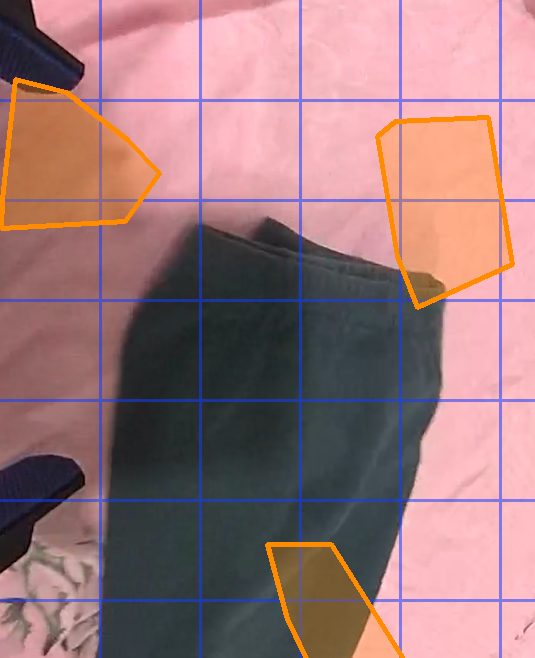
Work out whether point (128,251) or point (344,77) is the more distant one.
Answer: point (344,77)
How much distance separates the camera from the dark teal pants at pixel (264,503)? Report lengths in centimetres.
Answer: 19.4 centimetres
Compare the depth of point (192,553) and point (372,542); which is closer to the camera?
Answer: point (192,553)
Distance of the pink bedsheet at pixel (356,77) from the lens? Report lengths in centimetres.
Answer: 20.1 centimetres
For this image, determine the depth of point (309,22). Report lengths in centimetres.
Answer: 18.7 centimetres
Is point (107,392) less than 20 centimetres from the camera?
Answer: yes
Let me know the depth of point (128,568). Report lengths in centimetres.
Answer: 17.6 centimetres
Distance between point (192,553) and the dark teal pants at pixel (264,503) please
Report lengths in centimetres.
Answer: 3.8 centimetres
